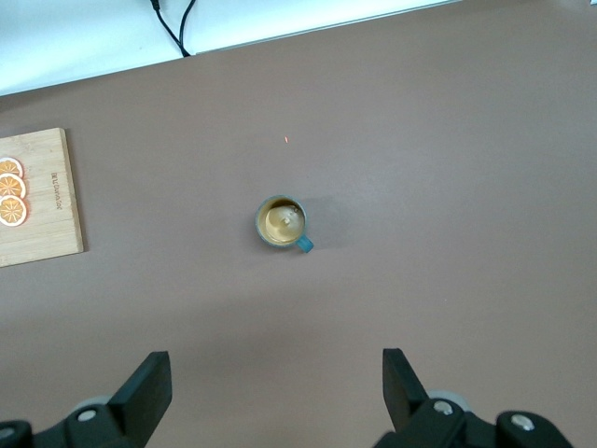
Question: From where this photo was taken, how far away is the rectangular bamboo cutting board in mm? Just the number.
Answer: 668

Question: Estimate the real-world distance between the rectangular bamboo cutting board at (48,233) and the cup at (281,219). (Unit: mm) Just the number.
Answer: 435

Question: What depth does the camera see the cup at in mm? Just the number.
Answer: 667

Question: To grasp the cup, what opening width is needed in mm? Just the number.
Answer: 91

